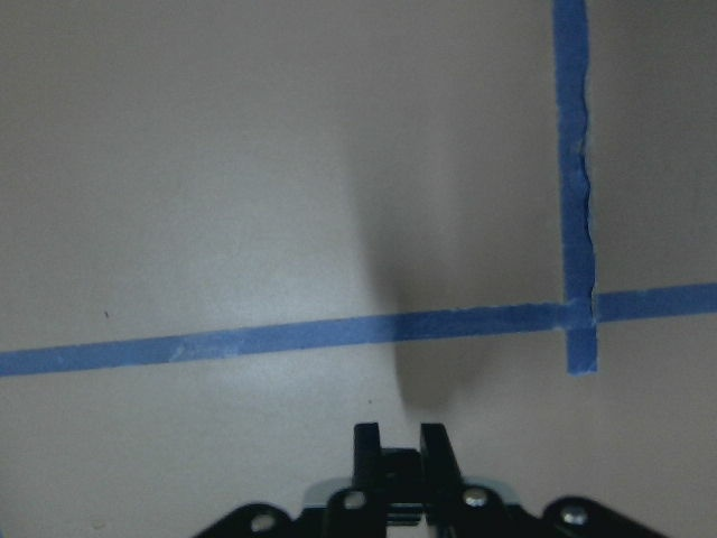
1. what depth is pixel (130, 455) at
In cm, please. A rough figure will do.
About 20 cm.
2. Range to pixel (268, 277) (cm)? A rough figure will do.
Its depth is about 18 cm.
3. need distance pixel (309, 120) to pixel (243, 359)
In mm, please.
Just about 87 mm.
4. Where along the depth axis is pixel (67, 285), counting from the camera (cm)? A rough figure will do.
Pixel (67, 285) sits about 19 cm away.
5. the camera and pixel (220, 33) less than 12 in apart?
Yes
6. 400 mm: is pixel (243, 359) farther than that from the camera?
No
